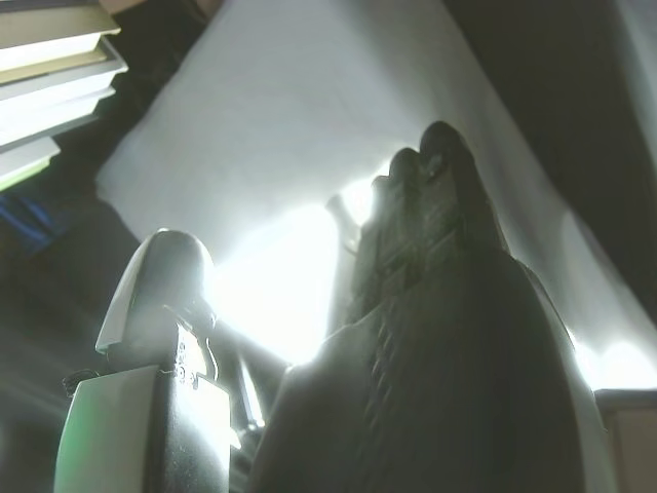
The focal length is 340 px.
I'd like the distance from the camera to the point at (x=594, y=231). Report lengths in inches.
Roughly 16.6 in.
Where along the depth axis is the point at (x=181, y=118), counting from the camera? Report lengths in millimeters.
Roughly 354 mm.
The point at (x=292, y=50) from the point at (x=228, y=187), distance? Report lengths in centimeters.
Roughly 16.8 cm.
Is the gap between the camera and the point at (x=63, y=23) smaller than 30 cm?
Yep.
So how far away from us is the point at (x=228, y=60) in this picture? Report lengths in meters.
Roughly 0.302 m.
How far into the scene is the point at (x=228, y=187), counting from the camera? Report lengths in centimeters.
Roughly 38.9 cm.
